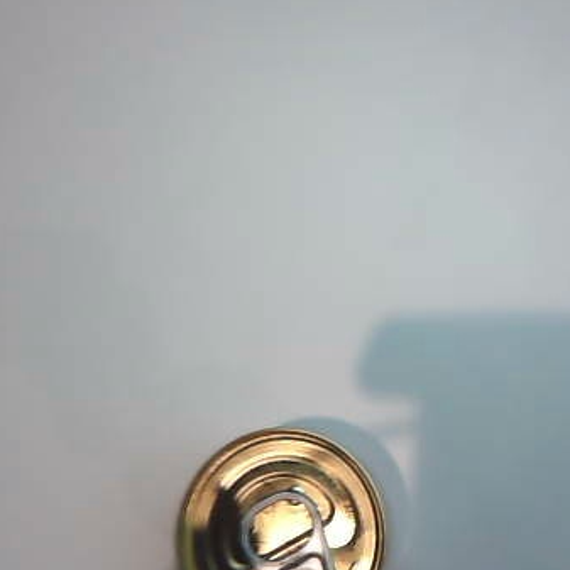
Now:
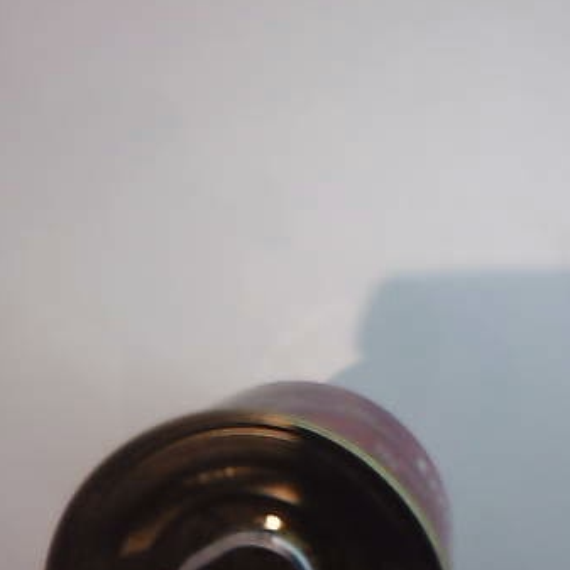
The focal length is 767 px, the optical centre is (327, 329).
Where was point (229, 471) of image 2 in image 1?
moved
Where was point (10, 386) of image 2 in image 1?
out of view
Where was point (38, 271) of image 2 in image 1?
out of view
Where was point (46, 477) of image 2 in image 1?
out of view
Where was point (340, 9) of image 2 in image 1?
out of view
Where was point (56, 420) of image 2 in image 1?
out of view
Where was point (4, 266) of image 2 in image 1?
out of view
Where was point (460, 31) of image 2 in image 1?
out of view
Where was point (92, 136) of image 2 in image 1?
out of view
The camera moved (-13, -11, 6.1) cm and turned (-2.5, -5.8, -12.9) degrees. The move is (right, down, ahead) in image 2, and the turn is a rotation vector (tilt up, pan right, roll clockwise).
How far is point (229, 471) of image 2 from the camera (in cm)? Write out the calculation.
In image 1: it moved, so can't triangulate
Estimated depth: about 9.8 cm
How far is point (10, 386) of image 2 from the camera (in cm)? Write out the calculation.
In image 1: out of view, so can't triangulate
Estimated depth: about 24.5 cm
